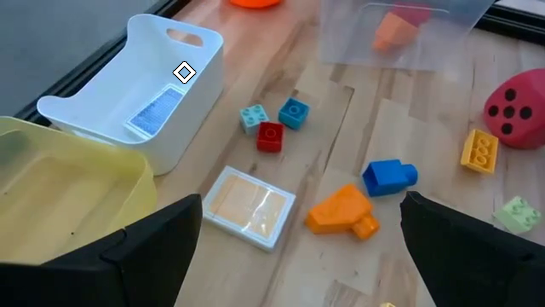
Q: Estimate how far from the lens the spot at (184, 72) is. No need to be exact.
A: Maybe 425 mm.
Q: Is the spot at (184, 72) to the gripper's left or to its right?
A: left
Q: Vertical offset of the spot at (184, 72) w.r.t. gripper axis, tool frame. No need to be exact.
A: Approximately 32 mm up.
